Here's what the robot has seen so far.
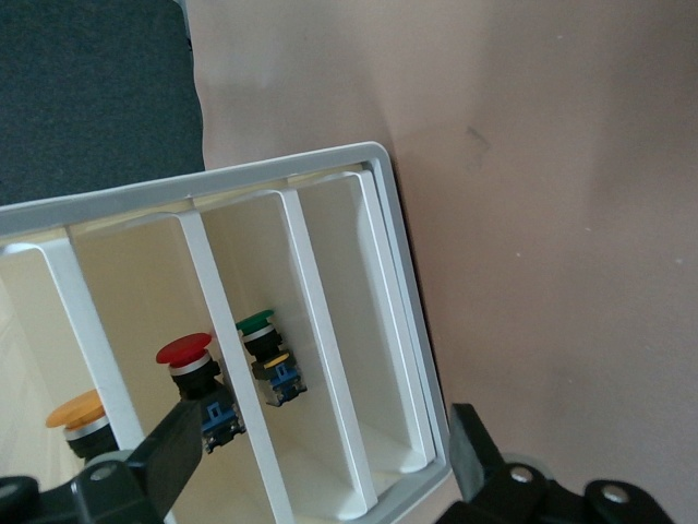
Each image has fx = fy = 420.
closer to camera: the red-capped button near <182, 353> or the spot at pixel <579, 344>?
spot at pixel <579, 344>
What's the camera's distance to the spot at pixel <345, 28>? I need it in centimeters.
32.6
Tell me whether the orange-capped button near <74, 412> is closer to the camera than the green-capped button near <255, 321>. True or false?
true
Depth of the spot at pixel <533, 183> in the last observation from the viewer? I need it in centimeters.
23.8
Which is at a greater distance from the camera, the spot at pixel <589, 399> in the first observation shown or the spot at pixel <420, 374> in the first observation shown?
spot at pixel <420, 374> in the first observation shown
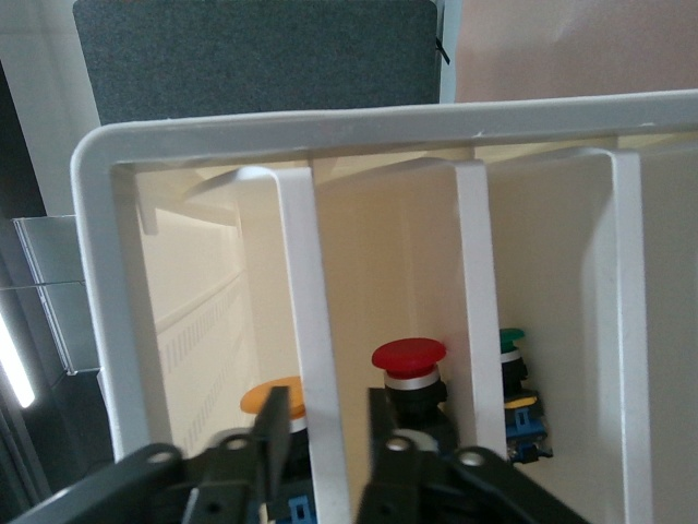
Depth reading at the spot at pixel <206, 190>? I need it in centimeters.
16.6
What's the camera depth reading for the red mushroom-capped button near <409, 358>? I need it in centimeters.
21.1
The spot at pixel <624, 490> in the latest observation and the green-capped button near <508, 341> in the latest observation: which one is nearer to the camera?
spot at pixel <624, 490> in the latest observation
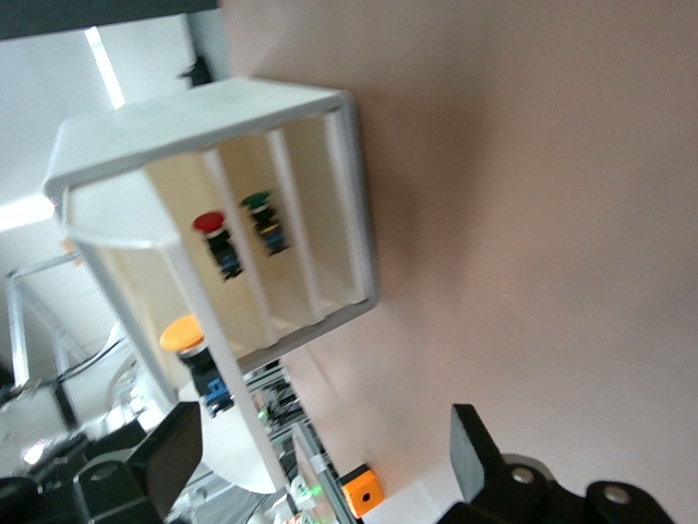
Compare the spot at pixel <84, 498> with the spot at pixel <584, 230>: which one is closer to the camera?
spot at pixel <84, 498>
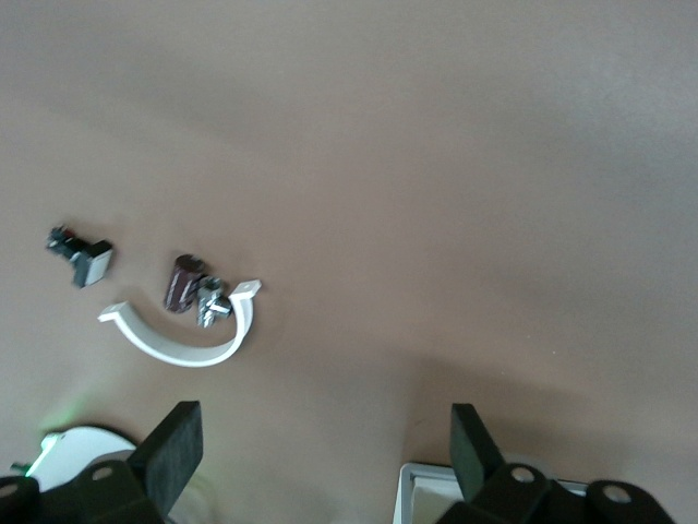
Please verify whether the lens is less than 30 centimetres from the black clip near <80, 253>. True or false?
false
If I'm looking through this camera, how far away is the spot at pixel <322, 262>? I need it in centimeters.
43.1
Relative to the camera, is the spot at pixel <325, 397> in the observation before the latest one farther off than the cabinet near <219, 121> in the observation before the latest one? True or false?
true
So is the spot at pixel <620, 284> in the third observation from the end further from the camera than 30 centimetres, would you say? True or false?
false
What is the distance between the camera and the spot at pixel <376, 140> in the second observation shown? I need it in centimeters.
14.5
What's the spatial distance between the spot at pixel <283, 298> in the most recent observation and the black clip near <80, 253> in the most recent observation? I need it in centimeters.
21.3
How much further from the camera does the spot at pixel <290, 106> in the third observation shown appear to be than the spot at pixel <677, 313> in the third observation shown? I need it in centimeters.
18.0
